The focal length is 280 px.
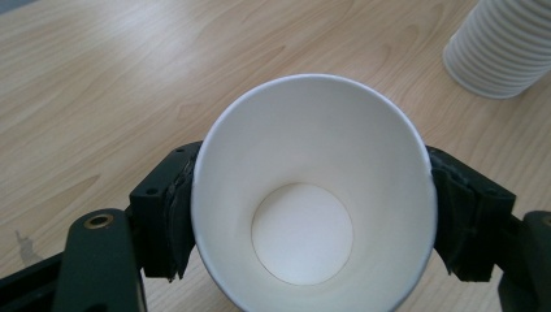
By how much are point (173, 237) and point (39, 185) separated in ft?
0.539

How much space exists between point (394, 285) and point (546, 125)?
24.1 cm

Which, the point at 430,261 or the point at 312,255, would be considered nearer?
the point at 312,255

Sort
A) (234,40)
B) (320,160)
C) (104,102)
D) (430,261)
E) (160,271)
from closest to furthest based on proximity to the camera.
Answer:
1. (160,271)
2. (320,160)
3. (430,261)
4. (104,102)
5. (234,40)

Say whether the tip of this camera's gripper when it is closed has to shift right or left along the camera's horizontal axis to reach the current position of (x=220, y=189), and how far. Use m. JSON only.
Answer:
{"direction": "left", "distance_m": 0.028}

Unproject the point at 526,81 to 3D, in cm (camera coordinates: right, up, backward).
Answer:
(19.2, 5.7, -21.4)

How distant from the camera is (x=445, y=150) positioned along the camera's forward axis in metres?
0.206

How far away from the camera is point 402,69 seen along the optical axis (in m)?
0.241

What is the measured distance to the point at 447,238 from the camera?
0.076 meters

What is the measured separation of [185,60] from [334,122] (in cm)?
17.7

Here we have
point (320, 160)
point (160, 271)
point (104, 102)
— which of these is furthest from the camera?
point (104, 102)

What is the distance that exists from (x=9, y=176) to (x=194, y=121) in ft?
0.395

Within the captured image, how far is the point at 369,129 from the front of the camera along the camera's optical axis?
0.306 feet

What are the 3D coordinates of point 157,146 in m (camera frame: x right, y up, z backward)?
(-0.082, 0.007, -0.195)

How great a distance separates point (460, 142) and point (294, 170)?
15.3 centimetres

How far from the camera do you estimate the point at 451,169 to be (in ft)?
0.253

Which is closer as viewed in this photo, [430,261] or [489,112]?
[430,261]

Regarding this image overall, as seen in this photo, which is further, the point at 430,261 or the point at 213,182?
the point at 430,261

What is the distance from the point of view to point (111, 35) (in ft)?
0.788

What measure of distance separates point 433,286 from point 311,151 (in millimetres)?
119

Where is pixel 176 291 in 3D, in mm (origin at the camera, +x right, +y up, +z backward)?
(-55, -75, -155)

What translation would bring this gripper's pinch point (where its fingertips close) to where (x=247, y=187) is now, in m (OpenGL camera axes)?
(-0.021, -0.011, -0.004)

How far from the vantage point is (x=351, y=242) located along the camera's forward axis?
0.412 ft

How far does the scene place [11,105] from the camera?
8.01 inches

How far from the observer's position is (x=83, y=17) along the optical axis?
0.815ft

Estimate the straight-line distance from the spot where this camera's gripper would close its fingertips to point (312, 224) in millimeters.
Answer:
39

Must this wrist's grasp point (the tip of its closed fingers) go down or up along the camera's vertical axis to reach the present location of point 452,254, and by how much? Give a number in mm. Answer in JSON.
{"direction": "down", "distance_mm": 24}
